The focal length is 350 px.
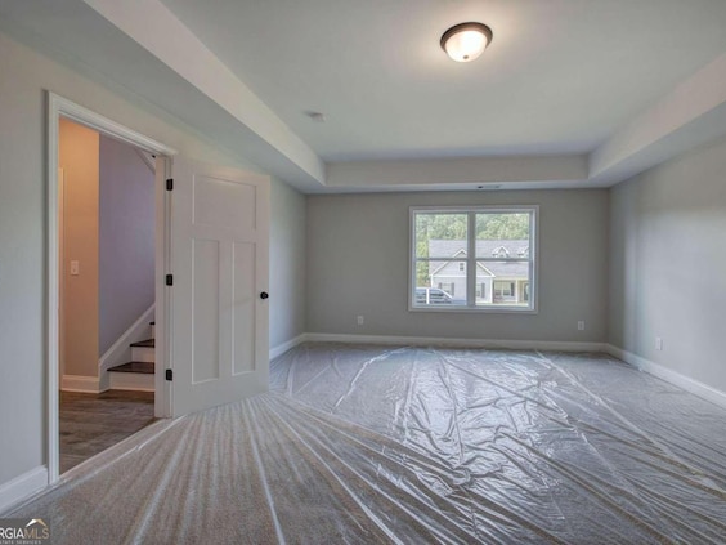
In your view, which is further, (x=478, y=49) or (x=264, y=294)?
(x=264, y=294)

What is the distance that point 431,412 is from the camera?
283 centimetres

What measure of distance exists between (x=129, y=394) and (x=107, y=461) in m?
1.32

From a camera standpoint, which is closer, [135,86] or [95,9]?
[95,9]

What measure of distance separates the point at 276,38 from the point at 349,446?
104 inches

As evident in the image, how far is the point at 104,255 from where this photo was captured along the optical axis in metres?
3.59

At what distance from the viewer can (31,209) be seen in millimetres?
1917

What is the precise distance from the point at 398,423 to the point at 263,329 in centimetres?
151

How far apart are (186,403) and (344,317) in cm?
292

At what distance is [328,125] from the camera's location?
3642 millimetres

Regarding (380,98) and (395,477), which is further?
(380,98)

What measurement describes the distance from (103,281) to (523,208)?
5144mm

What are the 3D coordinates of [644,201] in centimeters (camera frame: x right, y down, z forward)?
(329, -82, 395)

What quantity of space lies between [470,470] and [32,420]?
2356 millimetres

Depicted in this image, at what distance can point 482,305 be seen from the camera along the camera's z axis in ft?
17.1

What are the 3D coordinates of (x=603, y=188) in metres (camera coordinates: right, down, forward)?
(3.38, -1.17, 4.79)

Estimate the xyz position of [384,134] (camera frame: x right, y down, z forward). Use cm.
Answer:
(24, -149, 385)

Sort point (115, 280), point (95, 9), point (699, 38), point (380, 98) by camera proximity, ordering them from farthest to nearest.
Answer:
point (115, 280) → point (380, 98) → point (699, 38) → point (95, 9)

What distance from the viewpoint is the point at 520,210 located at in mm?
5067

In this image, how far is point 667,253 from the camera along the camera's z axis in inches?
142

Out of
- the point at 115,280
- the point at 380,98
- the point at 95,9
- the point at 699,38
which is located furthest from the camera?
the point at 115,280

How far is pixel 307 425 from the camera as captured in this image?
2644mm

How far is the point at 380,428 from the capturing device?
2.58 metres
